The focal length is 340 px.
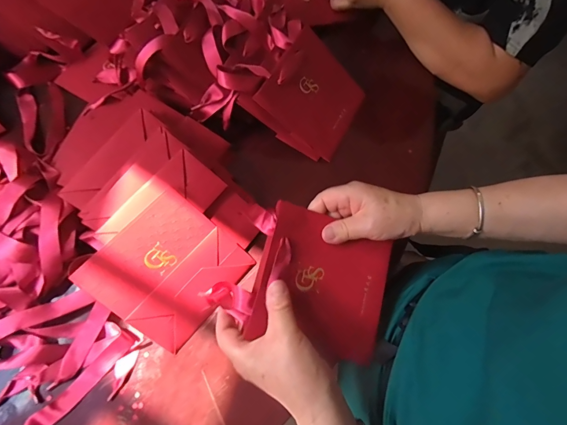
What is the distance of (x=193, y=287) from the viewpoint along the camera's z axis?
0.41 meters

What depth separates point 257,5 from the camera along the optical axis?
0.49 metres

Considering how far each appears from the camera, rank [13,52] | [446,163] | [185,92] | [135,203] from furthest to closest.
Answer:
1. [446,163]
2. [13,52]
3. [185,92]
4. [135,203]

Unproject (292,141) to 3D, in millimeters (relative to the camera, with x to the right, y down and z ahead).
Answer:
(14, -102, 486)

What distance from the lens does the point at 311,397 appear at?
271mm

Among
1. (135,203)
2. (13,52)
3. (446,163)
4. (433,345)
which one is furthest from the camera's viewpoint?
(446,163)

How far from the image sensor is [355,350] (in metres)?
0.34

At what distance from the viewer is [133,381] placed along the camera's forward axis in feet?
1.31

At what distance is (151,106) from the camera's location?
470 millimetres

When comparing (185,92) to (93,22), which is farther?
(93,22)

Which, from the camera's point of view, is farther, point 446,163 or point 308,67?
point 446,163

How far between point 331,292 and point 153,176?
24.7 centimetres

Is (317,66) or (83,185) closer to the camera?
(83,185)

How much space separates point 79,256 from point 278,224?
0.26 meters

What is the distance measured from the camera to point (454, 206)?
330mm

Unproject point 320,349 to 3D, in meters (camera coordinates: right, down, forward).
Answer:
(0.038, 0.135, 0.330)

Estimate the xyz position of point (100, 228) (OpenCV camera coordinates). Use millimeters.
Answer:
(-201, 18, 399)

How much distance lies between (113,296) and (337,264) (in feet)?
0.80

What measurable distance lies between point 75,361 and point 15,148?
284mm

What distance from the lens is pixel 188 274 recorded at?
408mm

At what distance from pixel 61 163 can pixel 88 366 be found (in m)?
0.26

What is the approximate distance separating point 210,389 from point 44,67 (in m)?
0.54

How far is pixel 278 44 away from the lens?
486 millimetres
